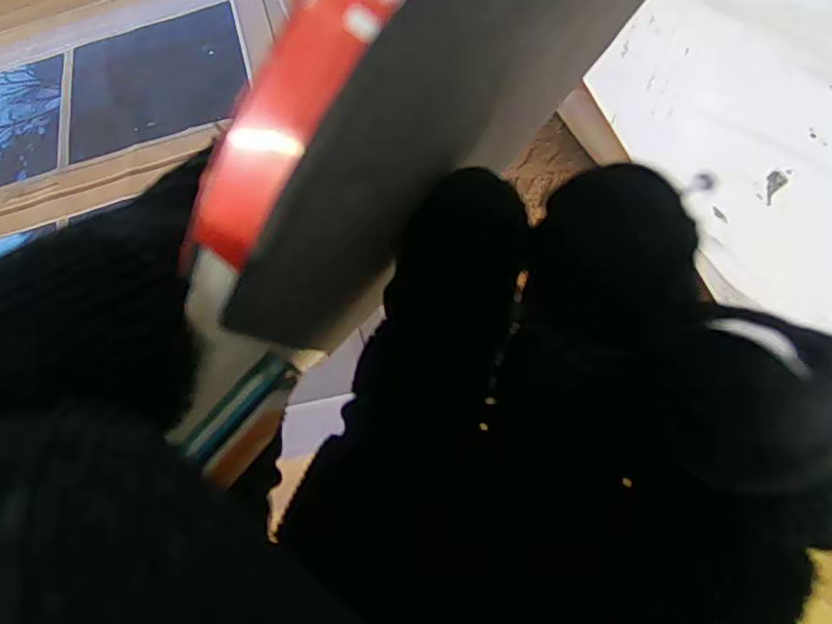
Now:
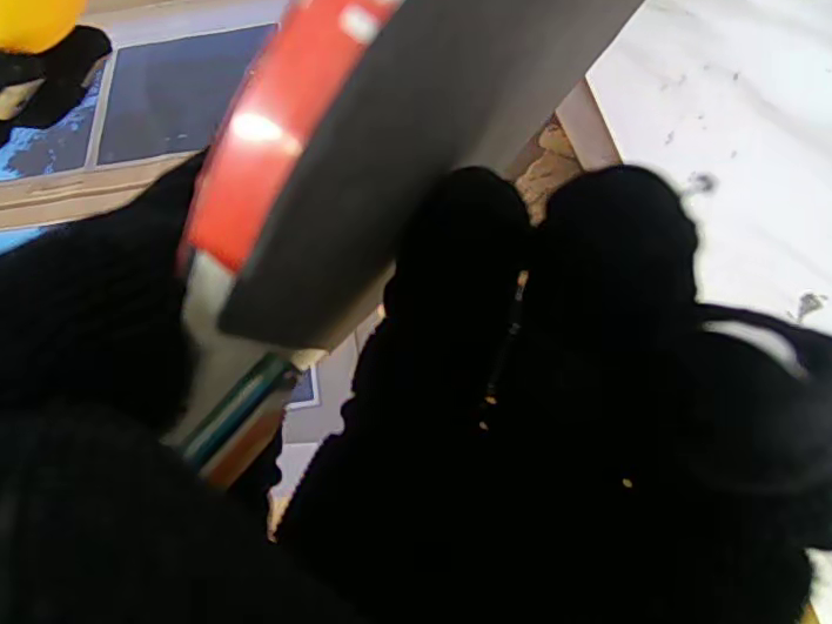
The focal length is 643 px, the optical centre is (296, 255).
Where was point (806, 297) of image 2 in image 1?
[772, 175]
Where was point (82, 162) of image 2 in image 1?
[54, 164]
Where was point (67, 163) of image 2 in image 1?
[39, 167]
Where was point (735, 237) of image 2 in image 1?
[699, 132]
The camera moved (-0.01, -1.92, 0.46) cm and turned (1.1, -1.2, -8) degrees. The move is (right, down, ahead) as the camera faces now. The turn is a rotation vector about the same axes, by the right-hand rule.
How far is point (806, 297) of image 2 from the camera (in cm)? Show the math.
In image 1: (772, 175)
Lens distortion: small
With the camera's turn undone = (772, 175) rotated by (-1.1, 1.2, 8) degrees = (798, 255)
Parallax in y = 255 - 297 = -42 px
Pixels from centre = 255 - 255 = 0 px
Depth = (focal length * move down - pixels from centre * move ahead) / parallax = (643 * (-1.92) - 0 * 0.46) / (-42) = (-1234.56 - 0) / (-42) = -1234.56 / (-42) = 29.4 cm
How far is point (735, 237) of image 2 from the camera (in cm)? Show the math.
In image 1: (699, 132)
Lens distortion: small
With the camera's turn undone = (699, 132) rotated by (-1.1, 1.2, 8) degrees = (729, 202)
Parallax in y = 202 - 237 = -35 px
Pixels from centre = 202 - 255 = -53 px
Depth = (focal length * move down - pixels from centre * move ahead) / parallax = (643 * (-1.92) - (-53) * 0.46) / (-35) = (-1234.56 - (-24.38)) / (-35) = -1210.18 / (-35) = 34.6 cm
